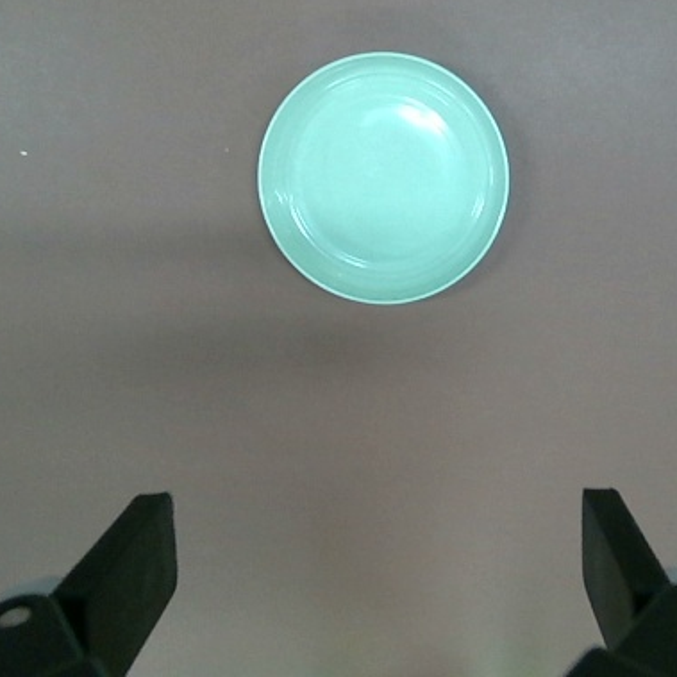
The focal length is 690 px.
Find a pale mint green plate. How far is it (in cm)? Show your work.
Position in the image: (381, 172)
Edges: (259, 178), (508, 178)
Size in pixels = 508 - 259 = 249 px
Actual size ≈ 19.6 cm
Depth = focal length * actual size / size in pixels = 690 * 19.6 / 249 = 54.3 cm
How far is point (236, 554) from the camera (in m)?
0.627
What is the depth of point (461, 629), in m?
0.633
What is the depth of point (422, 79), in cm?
54.1
